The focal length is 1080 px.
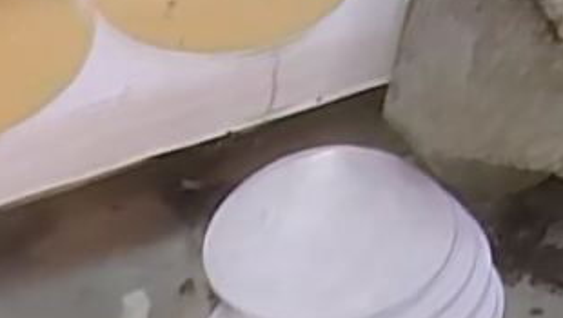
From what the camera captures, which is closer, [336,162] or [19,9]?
[336,162]

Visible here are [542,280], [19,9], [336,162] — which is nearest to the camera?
[542,280]

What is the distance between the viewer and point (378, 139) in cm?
57.9

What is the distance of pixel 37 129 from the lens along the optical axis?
22.95 inches

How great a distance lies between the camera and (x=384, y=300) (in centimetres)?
47.8

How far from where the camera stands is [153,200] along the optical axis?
575mm

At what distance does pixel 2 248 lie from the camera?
0.560m

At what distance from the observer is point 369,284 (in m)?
0.484

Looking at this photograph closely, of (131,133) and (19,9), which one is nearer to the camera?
(131,133)

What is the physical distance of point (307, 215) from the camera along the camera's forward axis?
52.6 centimetres

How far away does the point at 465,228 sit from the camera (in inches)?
20.26

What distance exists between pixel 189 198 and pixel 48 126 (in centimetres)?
8.6

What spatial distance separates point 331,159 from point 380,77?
0.180ft

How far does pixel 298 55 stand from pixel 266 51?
2.1cm

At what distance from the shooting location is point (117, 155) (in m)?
0.562

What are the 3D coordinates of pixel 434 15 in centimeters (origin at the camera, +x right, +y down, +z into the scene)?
(8.0, -7.5, 56.2)

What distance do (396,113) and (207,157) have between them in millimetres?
111

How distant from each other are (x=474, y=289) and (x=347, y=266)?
0.194 ft

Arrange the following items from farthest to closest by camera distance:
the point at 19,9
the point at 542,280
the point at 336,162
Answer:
the point at 19,9 → the point at 336,162 → the point at 542,280

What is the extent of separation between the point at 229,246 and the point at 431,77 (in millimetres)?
131

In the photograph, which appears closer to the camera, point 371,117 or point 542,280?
point 542,280

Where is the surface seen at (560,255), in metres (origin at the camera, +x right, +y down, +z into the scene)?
(0.131, 0.045, 0.497)

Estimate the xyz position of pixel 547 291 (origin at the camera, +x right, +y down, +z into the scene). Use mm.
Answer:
(122, 61, 484)
